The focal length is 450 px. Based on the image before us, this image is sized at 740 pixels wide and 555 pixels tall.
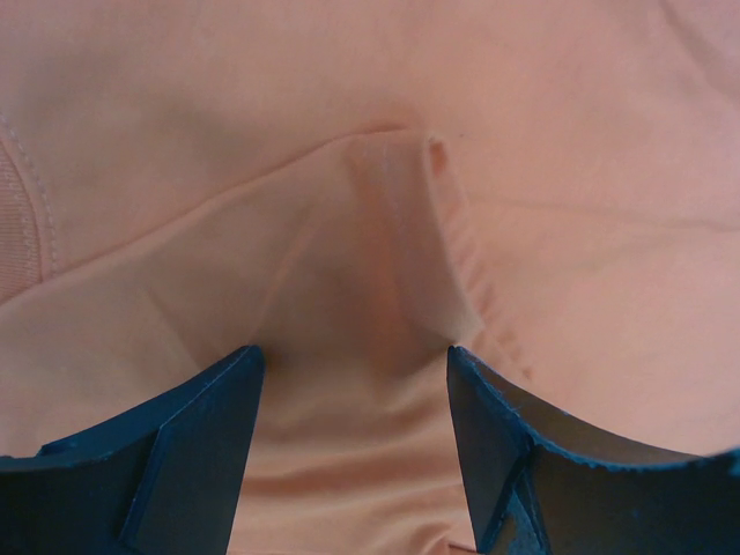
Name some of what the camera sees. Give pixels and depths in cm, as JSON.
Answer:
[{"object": "orange-red cloth", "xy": [555, 139], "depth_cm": 14.4}]

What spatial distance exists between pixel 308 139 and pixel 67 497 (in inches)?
4.08

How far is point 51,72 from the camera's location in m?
0.113

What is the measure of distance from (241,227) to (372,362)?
6.3cm

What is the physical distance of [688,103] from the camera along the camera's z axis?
0.487 ft

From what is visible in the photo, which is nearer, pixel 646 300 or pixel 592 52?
pixel 592 52

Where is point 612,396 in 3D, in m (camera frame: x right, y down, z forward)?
(0.099, 0.048, 0.188)

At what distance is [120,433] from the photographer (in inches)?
3.12

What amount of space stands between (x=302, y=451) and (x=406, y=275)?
0.076m

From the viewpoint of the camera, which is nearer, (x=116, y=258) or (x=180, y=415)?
(x=180, y=415)

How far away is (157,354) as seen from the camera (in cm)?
14.4

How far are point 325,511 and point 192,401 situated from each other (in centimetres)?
10.5

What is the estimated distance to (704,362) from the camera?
191mm

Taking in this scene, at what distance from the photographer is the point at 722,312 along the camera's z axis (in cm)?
18.3

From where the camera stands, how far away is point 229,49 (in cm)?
11.9

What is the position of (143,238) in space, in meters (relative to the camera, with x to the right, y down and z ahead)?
(-0.068, -0.012, 0.131)

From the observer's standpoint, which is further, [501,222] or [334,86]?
[501,222]

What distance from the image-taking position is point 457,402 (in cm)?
13.1
